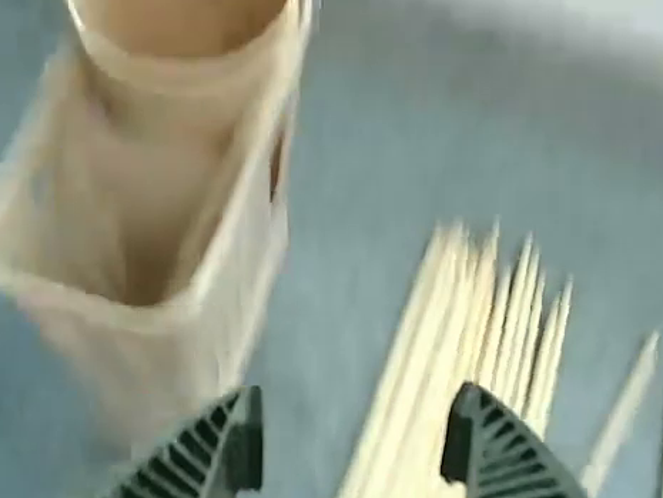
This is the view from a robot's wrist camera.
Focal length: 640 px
> Check which of pixel column 273, row 438 and pixel column 404, row 39 is farther from the camera.
Pixel column 404, row 39
> Where along the depth axis is pixel column 608, row 385, counting from the camera?
359 mm
> How far is pixel column 459, row 104 from me, looking through this camera?
434 mm
> From the camera, how far is pixel column 609, row 417?
350 mm
> In this picture, how far from the camera is pixel column 548, row 377?
357 mm
> From this vantage point, how far off is pixel column 563, row 403?
351 mm
